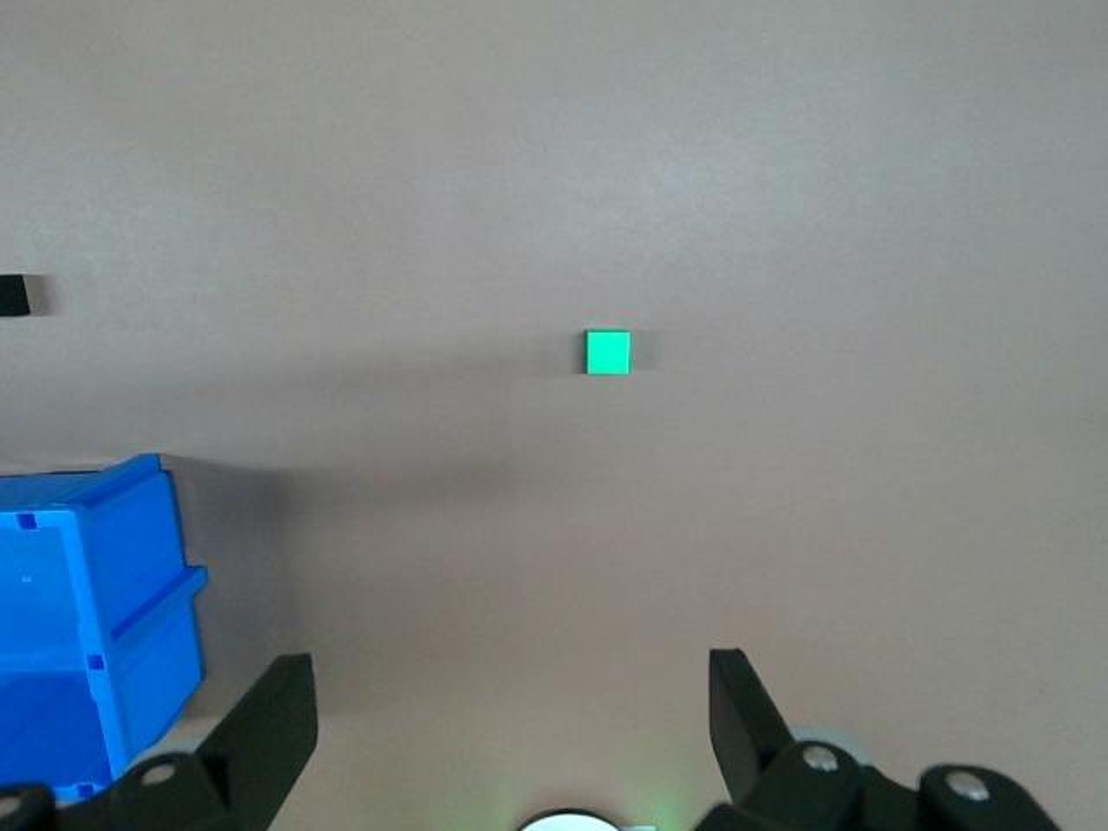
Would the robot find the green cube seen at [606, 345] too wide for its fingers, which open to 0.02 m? yes
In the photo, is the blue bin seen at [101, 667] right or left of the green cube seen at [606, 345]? left
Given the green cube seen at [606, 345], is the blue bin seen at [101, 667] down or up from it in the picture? down
